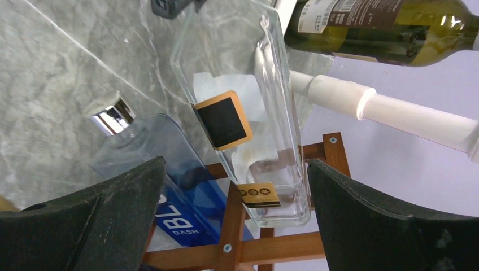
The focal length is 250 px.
The side of the gripper that the blue bottle is on is the left.
The distance from the fingertips to the rack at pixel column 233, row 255 is 4.2 in.
The axial distance from the jaws to the blue bottle is 1.8 in.
